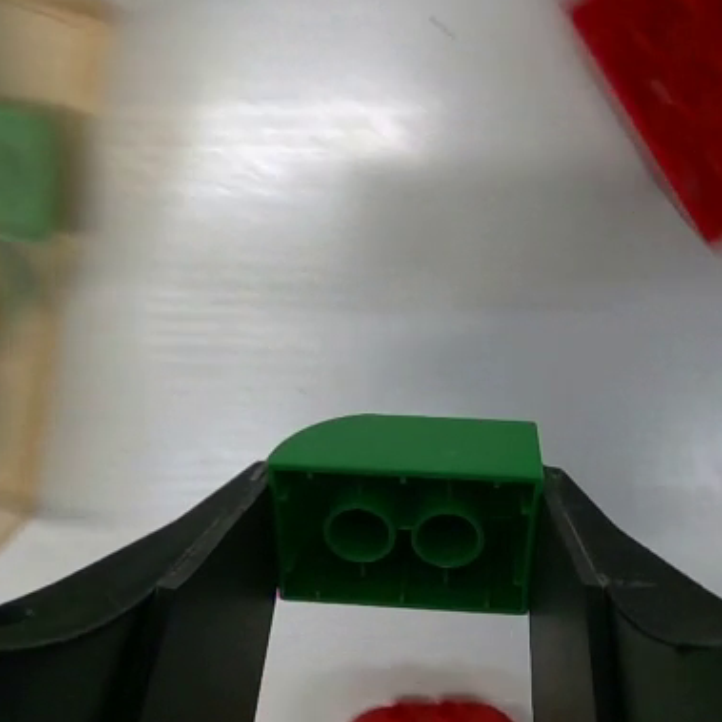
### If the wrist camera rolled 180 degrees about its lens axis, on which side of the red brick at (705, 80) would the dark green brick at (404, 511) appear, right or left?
right

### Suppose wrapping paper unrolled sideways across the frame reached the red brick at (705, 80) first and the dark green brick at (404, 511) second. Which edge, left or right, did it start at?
right

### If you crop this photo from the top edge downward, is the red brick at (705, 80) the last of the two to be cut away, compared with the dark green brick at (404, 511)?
no

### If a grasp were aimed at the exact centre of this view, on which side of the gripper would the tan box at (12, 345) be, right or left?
left

